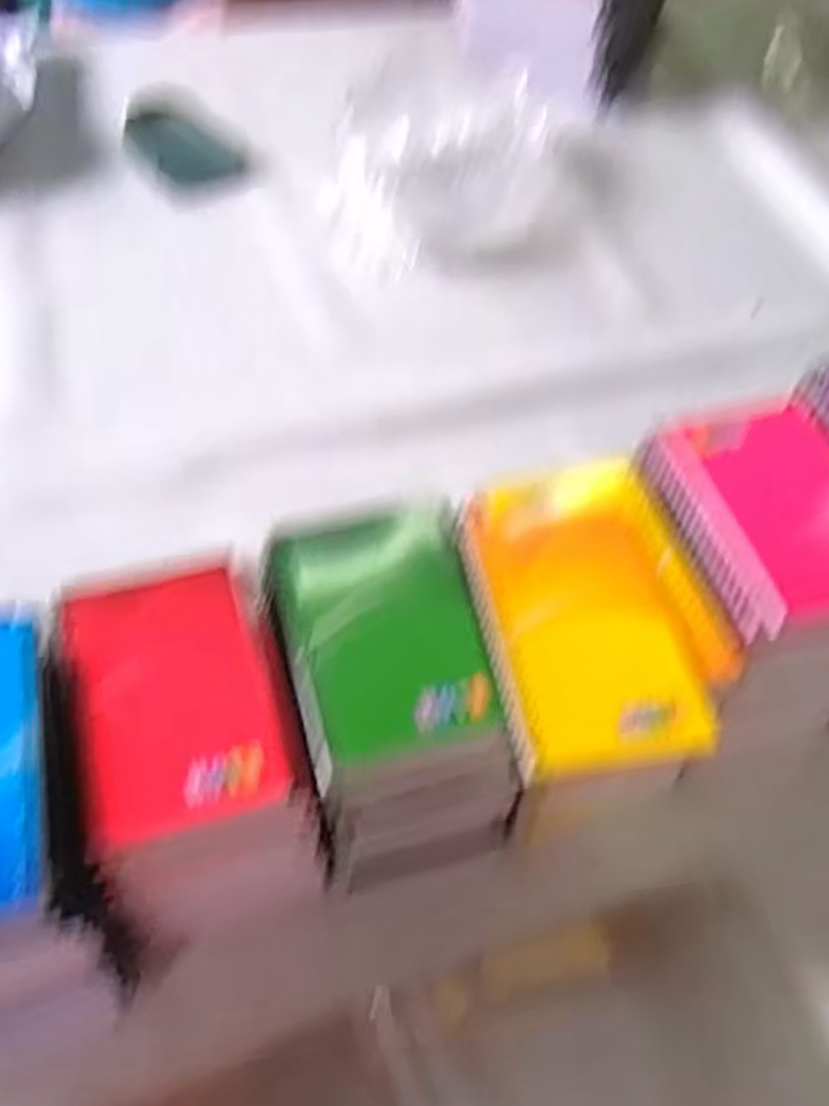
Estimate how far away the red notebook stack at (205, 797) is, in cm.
48.9
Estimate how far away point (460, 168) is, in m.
0.818
